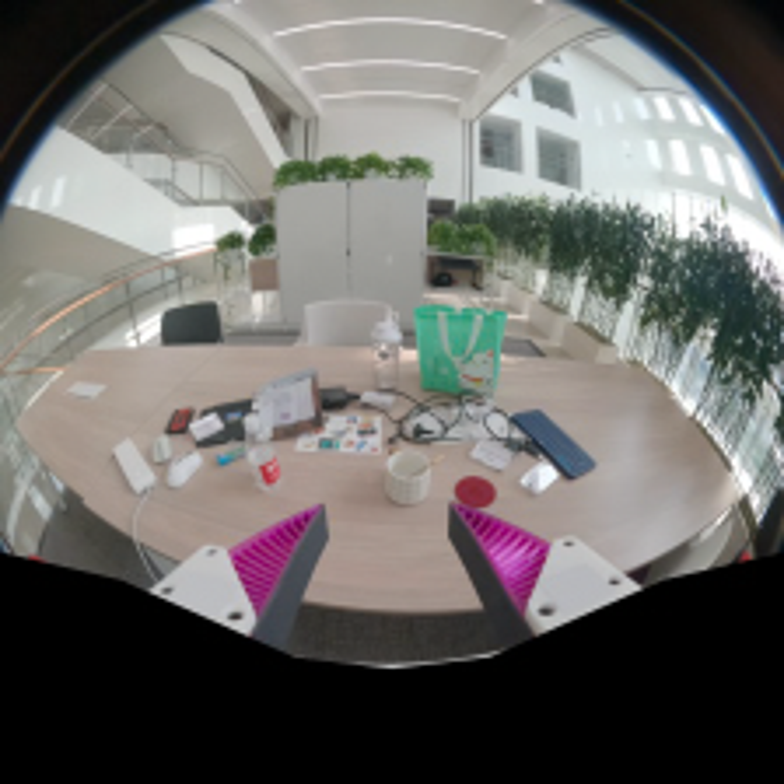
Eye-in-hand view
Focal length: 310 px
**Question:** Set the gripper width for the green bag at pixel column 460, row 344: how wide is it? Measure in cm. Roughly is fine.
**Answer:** 24 cm.

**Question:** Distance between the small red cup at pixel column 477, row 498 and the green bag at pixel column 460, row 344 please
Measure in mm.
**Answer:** 443 mm.

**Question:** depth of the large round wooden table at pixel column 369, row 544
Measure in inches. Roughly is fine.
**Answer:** 20 in.

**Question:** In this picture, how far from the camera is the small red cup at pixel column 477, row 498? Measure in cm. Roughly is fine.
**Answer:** 59 cm.

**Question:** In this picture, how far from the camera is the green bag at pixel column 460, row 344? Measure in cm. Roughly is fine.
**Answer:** 85 cm.

